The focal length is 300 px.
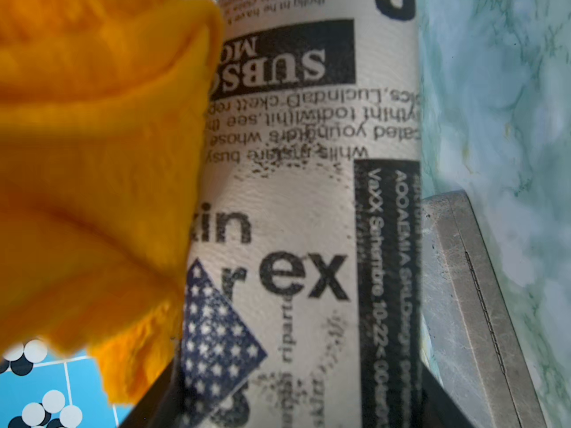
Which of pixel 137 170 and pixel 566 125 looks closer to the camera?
pixel 137 170

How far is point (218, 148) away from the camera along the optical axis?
73 millimetres

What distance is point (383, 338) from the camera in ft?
0.224

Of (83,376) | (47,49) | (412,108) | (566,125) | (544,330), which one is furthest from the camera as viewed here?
(83,376)

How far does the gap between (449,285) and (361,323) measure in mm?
182

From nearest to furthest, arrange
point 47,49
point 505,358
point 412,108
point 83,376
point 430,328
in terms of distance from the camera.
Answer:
point 47,49, point 412,108, point 505,358, point 430,328, point 83,376

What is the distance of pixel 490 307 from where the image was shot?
0.680 ft

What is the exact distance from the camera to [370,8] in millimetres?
68

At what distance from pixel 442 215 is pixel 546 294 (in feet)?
0.232

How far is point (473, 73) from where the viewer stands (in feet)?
0.608

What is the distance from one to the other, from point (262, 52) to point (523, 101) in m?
0.162

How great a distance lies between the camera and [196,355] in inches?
2.92

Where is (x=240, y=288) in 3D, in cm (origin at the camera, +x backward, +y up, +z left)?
(-7.0, -1.6, 1.0)

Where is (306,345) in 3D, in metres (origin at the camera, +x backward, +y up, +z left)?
(-0.068, -0.027, -0.005)

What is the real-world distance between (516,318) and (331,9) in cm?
22.7

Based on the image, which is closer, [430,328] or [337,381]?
[337,381]

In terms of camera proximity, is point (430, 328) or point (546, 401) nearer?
point (546, 401)

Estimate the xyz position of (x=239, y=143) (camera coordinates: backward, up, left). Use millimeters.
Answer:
(-71, 16, 11)

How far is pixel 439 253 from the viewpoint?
0.220 metres

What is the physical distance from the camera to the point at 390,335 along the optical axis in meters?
0.068

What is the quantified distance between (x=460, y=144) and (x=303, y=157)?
0.648 ft

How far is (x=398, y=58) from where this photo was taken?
68 mm

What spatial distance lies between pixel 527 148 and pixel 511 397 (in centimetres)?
15.1
